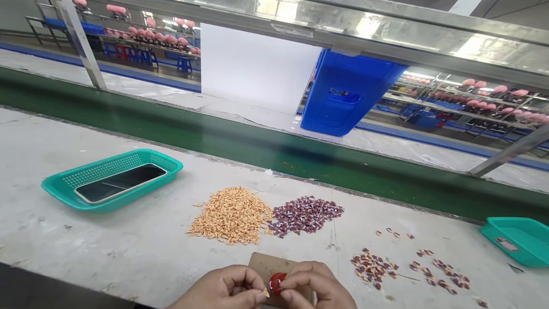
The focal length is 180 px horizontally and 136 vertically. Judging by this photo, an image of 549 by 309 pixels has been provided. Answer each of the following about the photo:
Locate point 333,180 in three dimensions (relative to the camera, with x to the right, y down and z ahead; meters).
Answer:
(0.200, 0.118, 0.607)

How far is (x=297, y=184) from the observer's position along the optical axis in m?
0.533

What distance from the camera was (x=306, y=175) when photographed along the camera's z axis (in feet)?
1.975

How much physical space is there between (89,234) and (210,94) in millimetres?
1211

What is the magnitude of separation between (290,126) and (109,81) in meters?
1.150

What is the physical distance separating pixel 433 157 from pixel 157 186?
1345 millimetres

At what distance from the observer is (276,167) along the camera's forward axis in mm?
608

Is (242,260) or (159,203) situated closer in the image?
(242,260)

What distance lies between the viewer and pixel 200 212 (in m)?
0.375

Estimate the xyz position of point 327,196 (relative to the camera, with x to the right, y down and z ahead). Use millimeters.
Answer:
(154, 162, 515)

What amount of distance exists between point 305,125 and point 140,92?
96.7 centimetres

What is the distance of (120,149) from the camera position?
0.518 m

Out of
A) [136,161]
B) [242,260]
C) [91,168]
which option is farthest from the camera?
[136,161]

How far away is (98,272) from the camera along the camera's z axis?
0.804ft

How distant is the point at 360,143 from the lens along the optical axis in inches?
38.81

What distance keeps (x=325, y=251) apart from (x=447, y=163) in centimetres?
107.1

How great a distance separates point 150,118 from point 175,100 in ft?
1.051

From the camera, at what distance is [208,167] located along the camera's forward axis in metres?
0.516

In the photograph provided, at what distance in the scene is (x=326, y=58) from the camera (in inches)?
30.60

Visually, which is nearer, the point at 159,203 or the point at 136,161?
the point at 159,203

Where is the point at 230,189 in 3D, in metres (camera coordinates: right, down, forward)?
(-0.113, 0.120, 0.446)

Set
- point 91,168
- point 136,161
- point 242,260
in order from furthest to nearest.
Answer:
point 136,161 → point 91,168 → point 242,260
